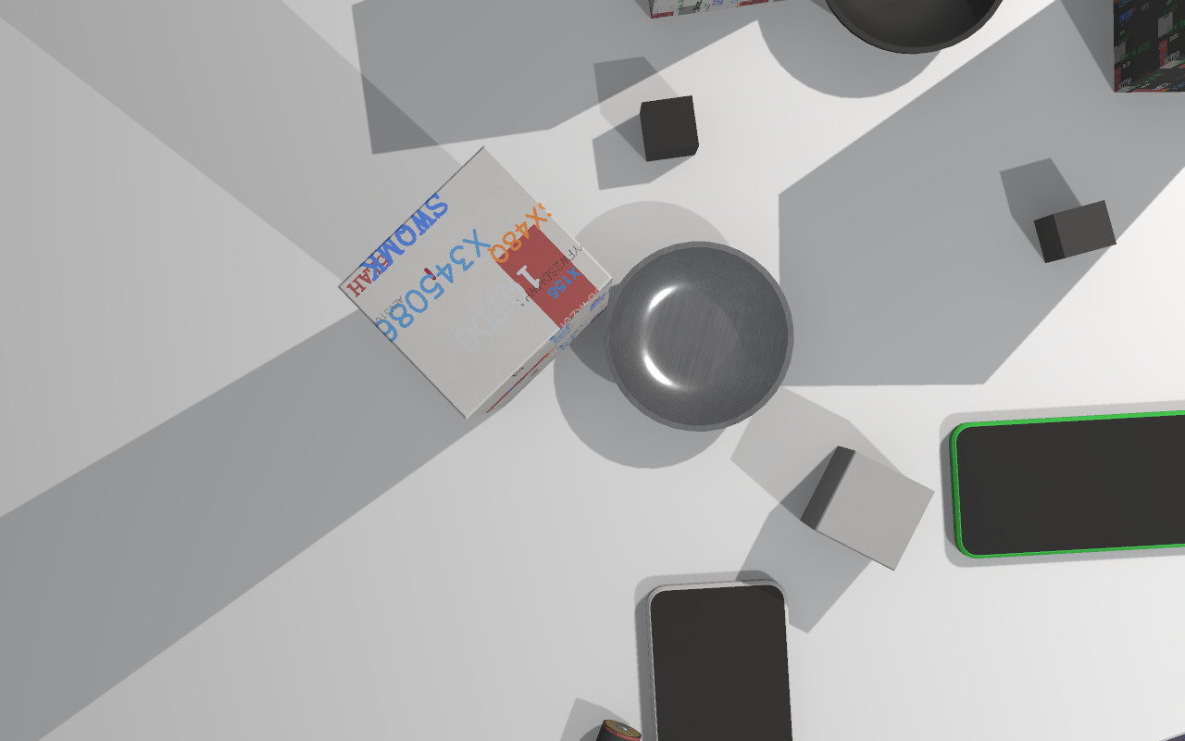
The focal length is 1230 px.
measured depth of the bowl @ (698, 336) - 63.6 centimeters
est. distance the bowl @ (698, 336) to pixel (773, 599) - 14.1 centimeters
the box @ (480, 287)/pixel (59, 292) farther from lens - pixel (59, 292)
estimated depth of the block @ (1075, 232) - 61.3 centimeters
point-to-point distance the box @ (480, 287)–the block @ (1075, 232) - 33.2 centimeters
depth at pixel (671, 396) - 63.1 centimeters
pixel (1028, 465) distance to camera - 63.1 centimeters
